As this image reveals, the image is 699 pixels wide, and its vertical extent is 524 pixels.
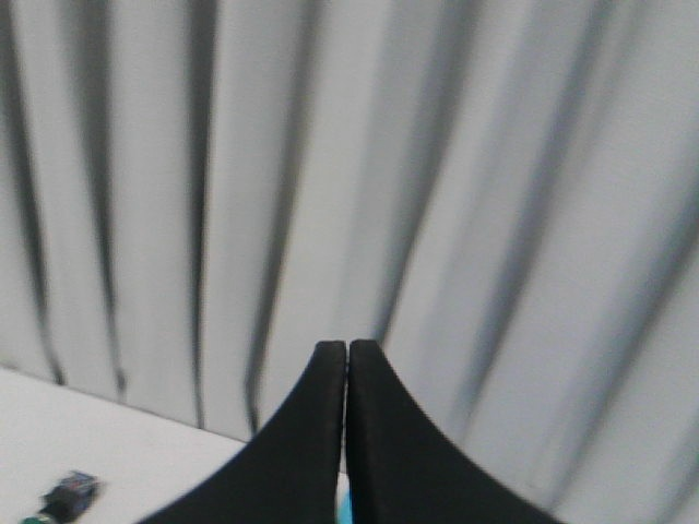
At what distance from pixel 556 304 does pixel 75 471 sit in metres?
0.546

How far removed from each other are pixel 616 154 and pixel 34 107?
539mm

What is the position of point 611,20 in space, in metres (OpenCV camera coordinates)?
(0.205, -0.177, 0.420)

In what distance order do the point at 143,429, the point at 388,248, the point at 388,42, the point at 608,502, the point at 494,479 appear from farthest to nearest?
the point at 143,429 > the point at 608,502 > the point at 388,248 > the point at 388,42 > the point at 494,479

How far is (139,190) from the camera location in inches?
22.05

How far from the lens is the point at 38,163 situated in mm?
565

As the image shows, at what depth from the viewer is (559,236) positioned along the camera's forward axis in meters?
0.479

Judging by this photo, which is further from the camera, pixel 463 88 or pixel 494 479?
pixel 463 88

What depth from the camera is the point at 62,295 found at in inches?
25.64

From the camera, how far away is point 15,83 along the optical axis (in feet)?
1.871

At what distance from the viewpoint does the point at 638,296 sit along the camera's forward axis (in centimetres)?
50.5

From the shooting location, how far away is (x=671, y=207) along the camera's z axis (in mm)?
448

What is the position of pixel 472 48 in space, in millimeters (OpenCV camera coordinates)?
(105, -167, 449)

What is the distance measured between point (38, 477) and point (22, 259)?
0.256 m

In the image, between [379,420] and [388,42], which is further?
[388,42]

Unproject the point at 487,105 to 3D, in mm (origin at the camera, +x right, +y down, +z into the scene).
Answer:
(114, -116, 435)

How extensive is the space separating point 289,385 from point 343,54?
37.5 centimetres

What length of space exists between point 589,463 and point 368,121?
0.433 metres

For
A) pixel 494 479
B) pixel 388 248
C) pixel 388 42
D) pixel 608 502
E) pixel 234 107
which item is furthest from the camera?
pixel 608 502

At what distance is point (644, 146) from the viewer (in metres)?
0.425

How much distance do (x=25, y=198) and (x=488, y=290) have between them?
0.535 meters

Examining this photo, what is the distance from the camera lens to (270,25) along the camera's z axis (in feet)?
1.524

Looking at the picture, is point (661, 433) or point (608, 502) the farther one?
point (608, 502)
